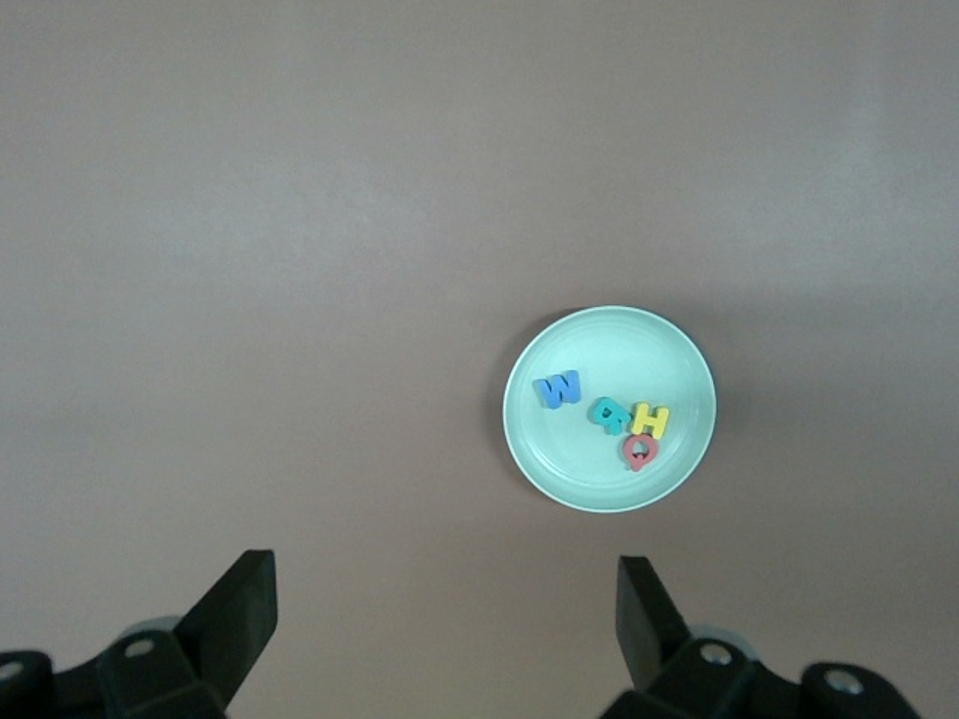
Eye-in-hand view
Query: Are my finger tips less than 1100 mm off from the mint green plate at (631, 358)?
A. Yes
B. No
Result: A
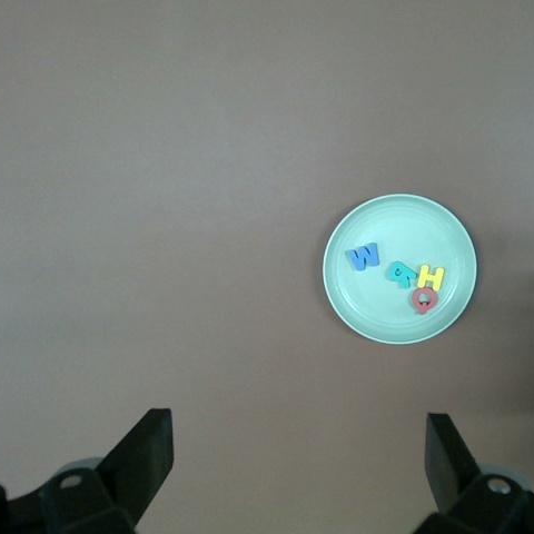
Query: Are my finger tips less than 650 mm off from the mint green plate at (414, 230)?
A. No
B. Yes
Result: B
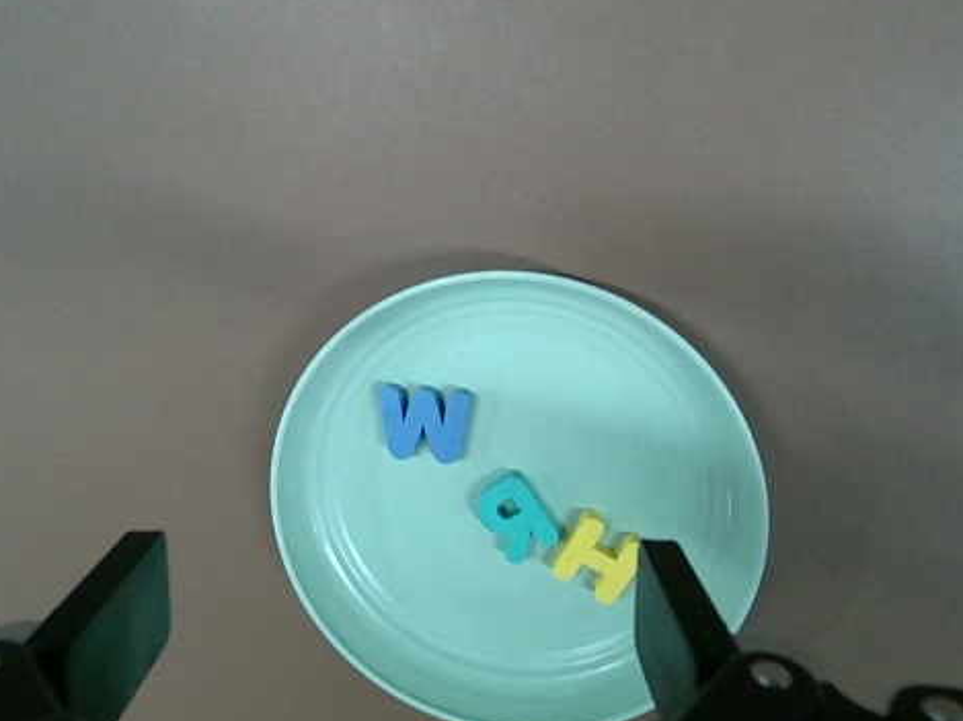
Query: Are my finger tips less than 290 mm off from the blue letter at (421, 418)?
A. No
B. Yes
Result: B
